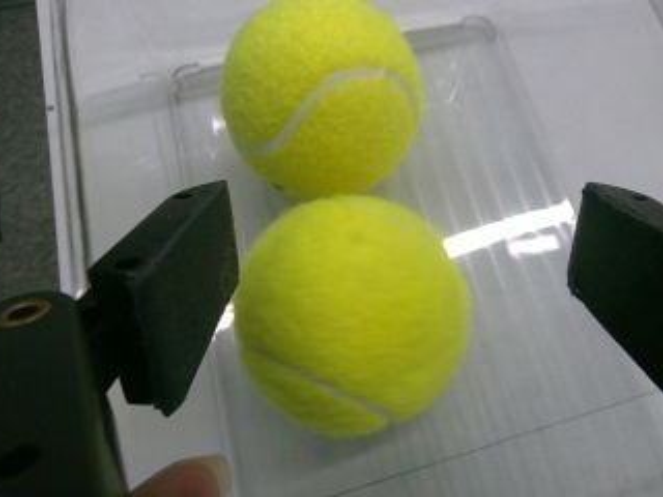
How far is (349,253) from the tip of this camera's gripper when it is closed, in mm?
16

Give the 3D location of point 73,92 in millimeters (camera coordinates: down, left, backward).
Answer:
(-67, 110, -204)

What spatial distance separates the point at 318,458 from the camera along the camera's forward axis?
0.150m

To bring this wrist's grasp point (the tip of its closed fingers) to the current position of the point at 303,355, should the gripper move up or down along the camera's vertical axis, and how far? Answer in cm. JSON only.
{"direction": "down", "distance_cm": 3.1}

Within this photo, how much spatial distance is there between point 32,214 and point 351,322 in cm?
101.7

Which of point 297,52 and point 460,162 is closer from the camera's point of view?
point 297,52

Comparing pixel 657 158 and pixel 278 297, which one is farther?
pixel 657 158

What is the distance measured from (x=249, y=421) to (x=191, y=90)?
13.9 centimetres

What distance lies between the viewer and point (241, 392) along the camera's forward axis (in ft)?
0.516

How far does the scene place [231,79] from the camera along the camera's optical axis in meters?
0.134

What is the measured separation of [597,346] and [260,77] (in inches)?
5.86

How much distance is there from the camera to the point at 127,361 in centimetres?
7.9

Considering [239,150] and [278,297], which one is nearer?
[278,297]

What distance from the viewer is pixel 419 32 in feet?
0.677

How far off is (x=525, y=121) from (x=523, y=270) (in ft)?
0.225

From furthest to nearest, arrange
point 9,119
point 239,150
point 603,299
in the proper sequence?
point 9,119 → point 239,150 → point 603,299

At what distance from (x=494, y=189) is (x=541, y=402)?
0.084m

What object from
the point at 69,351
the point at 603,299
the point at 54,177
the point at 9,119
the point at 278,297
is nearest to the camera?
the point at 69,351

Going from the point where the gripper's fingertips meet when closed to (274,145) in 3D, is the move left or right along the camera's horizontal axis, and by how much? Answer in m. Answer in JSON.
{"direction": "left", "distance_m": 0.031}

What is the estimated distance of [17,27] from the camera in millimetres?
1086

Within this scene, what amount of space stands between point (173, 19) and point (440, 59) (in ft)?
0.401

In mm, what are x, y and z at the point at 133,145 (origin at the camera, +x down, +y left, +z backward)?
(-43, 82, -195)

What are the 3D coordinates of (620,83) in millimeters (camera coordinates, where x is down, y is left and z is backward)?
(-76, -134, -195)

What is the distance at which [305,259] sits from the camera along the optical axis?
0.388ft

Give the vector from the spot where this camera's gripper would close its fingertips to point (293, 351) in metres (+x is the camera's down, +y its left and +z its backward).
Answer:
(0.031, 0.025, -0.008)

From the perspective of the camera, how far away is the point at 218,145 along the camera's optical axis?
19.2cm

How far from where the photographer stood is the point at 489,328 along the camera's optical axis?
0.161 m
